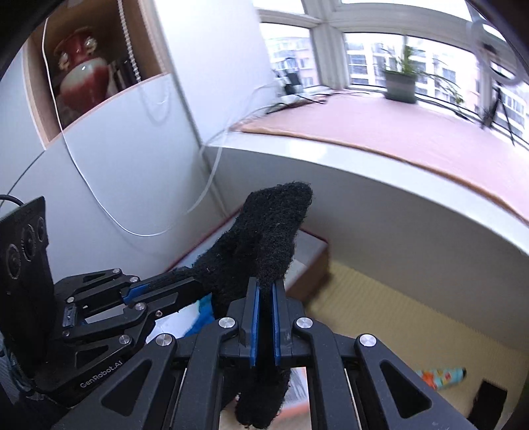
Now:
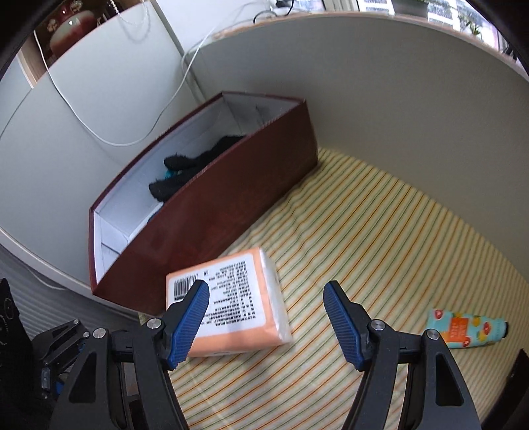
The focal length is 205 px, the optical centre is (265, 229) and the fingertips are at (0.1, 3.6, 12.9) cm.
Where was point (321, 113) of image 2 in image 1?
[336, 237]
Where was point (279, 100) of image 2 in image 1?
[308, 234]
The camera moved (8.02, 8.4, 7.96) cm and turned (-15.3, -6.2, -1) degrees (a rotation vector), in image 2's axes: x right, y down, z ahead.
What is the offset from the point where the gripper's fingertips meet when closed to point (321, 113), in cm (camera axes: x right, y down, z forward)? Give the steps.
In image 1: (336, 237)
Lens distortion: too large to triangulate
Estimated depth ≈ 22.2 cm
Right of the camera ≈ 7.0 cm
Down from the camera ≈ -14.7 cm
Offset = (right, down, depth) - fingertips = (7.0, -14.7, 22.2) - (0.1, 3.6, 12.9) = (6.9, -18.3, 9.3) cm
Would closing now pinch that exact spot? no
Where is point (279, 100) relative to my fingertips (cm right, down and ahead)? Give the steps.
In image 1: (308, 234)
Lens distortion: too large to triangulate
Estimated depth ≈ 20.5 cm
Right of the camera ≈ 1.6 cm
Down from the camera ≈ -15.2 cm
Offset = (right, down, depth) - fingertips = (1.6, -15.2, 20.5) - (0.1, 3.6, 12.9) = (1.5, -18.8, 7.6) cm
Would closing now pinch that exact spot? no
